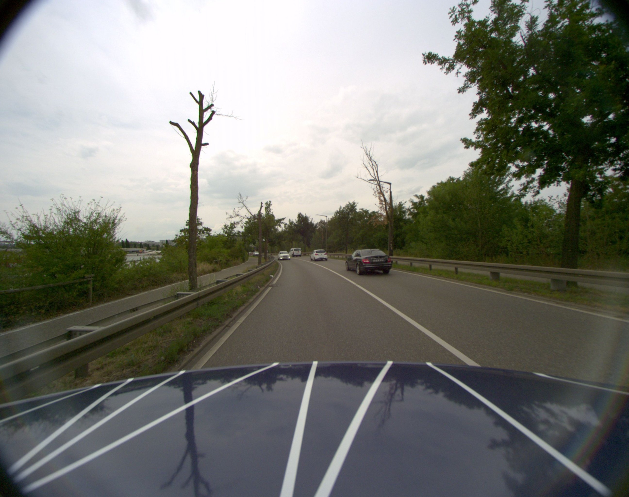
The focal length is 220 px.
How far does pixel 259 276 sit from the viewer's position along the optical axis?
10.7 metres

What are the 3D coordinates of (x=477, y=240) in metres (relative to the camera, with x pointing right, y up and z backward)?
(12.33, 0.79, -16.82)

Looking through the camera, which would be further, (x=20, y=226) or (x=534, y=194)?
(x=534, y=194)

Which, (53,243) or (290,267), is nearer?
(53,243)

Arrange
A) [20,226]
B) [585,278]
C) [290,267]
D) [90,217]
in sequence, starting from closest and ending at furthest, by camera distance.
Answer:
[20,226] → [90,217] → [585,278] → [290,267]

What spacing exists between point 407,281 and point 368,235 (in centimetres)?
4396

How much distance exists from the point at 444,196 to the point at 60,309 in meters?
21.9

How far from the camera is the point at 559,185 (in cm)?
659

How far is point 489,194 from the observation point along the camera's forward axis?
15.4 m

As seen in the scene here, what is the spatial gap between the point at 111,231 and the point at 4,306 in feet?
11.2

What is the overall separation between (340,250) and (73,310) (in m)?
55.1

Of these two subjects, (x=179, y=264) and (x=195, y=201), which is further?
(x=179, y=264)

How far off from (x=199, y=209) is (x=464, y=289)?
31.2 ft

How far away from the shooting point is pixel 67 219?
230 inches

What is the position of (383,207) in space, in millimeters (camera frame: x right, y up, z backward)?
(5636, 3586, -18386)

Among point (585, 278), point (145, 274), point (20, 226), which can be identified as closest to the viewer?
point (20, 226)

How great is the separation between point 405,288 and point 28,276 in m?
11.7

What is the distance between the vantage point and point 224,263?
1820 cm

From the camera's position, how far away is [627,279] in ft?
30.2

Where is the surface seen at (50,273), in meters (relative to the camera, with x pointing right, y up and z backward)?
(-6.35, -0.54, -5.29)

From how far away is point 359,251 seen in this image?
4687 centimetres

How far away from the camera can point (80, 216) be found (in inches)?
244

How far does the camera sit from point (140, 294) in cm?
790
